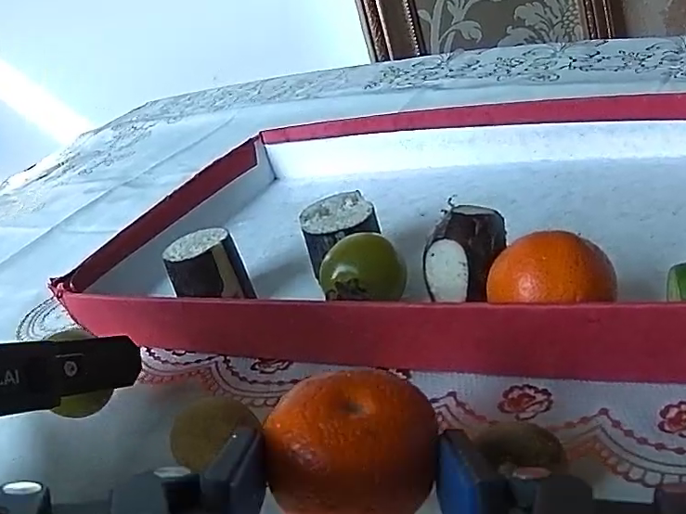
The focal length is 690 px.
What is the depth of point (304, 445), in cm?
13.2
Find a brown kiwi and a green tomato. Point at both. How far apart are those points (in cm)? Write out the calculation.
Brown kiwi: at (201, 430), depth ≈ 21.4 cm
Green tomato: at (361, 266), depth ≈ 26.6 cm
Difference in the image plane ≈ 7.4 cm
Depth difference = 26.6 - 21.4 = 5.2 cm
Total distance = √(difference in the image plane² + depth difference²) = √(7.4² + 5.2²) = 9.0 cm
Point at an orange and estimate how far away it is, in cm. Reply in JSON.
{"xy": [351, 438], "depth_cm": 13.2}
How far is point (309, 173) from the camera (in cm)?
44.1
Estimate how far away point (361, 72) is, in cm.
72.3
